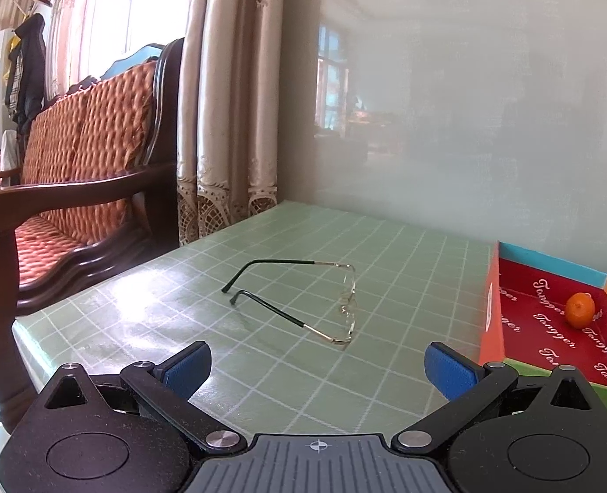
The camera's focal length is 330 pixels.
depth reading for point (124,96) ... 705 millimeters
depth reading for the green checked table at (384,260) ... 407 millimeters
camera range to the wooden sofa at (69,191) ... 472 millimeters
point (186,390) distance from viewpoint ... 100 millimeters
point (231,180)-point (72,194) closer to camera ... point (72,194)
